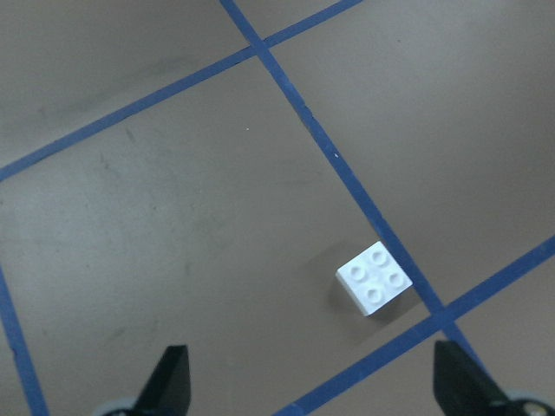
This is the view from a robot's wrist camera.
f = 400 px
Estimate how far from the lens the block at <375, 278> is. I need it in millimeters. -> approx. 238 mm
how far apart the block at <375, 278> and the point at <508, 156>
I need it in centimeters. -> approx. 13.6 cm
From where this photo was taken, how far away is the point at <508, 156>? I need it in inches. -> approx. 11.0 in
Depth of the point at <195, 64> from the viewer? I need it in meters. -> approx. 0.315 m
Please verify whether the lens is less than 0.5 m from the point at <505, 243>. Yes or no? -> yes
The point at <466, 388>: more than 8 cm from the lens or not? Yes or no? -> yes
